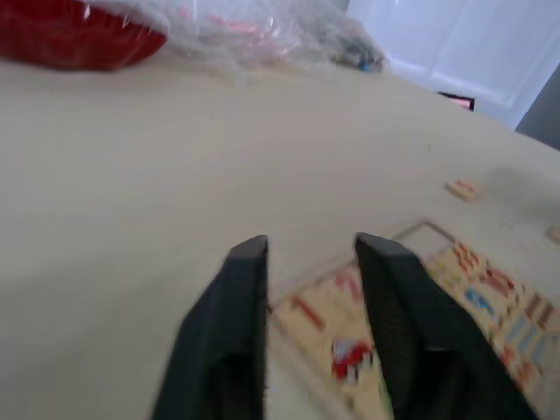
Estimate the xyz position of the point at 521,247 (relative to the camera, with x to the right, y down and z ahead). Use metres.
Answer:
(0.218, 0.034, 0.306)

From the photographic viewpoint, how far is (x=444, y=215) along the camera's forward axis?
316 millimetres

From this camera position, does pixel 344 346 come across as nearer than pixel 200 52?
Yes

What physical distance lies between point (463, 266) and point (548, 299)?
2.53 inches

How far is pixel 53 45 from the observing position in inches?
12.40

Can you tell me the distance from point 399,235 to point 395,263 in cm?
20.0

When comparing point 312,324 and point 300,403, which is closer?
point 300,403

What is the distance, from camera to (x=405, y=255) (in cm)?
8.1

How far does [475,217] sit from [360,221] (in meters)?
0.141

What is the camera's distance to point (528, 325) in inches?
8.52

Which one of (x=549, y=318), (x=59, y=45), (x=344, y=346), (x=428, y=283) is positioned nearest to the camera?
(x=428, y=283)

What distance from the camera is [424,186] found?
0.355 m

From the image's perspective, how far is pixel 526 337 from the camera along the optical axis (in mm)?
208

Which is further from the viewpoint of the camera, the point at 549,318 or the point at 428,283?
the point at 549,318

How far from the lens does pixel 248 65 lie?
1.671 feet

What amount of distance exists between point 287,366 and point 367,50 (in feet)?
2.450

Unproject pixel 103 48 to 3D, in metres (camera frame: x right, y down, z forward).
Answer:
(-0.175, -0.160, 0.336)

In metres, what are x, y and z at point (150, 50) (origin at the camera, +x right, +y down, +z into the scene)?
(-0.148, -0.182, 0.388)

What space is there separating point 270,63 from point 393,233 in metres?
0.376

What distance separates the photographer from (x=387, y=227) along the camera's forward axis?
0.273m

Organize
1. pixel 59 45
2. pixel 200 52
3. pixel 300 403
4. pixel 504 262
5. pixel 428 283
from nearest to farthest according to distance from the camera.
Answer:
pixel 428 283 → pixel 300 403 → pixel 504 262 → pixel 59 45 → pixel 200 52

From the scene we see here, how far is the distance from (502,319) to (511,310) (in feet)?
0.054

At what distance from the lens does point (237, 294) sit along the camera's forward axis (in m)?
0.069
